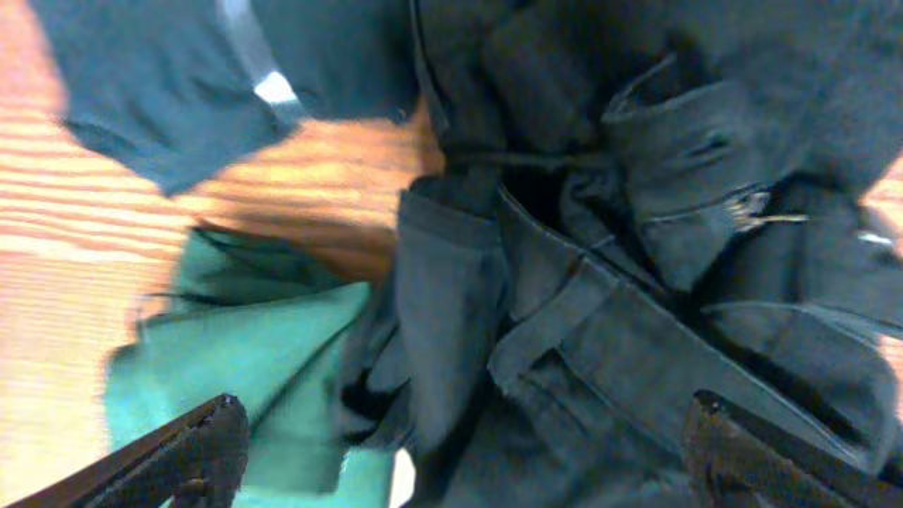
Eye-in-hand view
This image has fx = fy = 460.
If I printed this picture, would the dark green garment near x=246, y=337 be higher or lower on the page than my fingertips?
Higher.
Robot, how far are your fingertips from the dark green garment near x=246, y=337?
0.116 metres.
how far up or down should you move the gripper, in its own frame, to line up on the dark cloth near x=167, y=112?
Up: 0.042 metres.
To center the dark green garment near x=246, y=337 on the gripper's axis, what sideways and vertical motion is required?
Left: 0.081 metres, then down: 0.036 metres.
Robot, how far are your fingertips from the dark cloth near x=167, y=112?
0.181 metres.
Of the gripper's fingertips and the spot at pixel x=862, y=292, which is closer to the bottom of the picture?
The gripper's fingertips.
